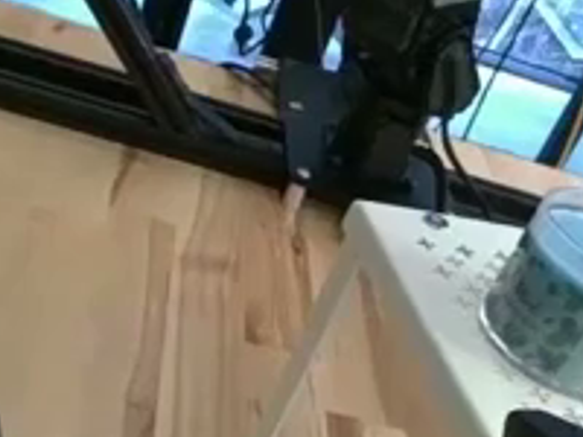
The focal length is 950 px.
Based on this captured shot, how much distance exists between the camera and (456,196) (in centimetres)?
72.3

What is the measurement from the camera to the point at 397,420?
50.5cm

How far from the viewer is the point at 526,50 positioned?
3679mm

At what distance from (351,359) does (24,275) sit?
0.187m

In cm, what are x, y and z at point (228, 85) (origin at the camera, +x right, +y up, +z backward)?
(-5.4, 10.8, -78.9)

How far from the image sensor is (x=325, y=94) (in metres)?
0.786

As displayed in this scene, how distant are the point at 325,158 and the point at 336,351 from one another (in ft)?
0.635

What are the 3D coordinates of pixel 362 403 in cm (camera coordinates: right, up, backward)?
(3.7, -9.9, -50.6)

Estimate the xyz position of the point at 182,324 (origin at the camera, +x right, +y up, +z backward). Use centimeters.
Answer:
(-6.0, -5.8, -50.5)

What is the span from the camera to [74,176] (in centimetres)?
59.6

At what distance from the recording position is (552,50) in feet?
12.006

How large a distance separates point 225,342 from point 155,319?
0.040 m

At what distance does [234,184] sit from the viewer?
2.157ft

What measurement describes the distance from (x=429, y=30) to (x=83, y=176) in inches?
9.41

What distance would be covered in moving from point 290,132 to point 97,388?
31.7 cm

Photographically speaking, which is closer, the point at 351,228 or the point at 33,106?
the point at 351,228

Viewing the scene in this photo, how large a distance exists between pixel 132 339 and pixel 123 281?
0.049 metres

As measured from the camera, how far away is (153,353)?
1.567ft

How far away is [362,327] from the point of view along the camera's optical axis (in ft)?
1.864
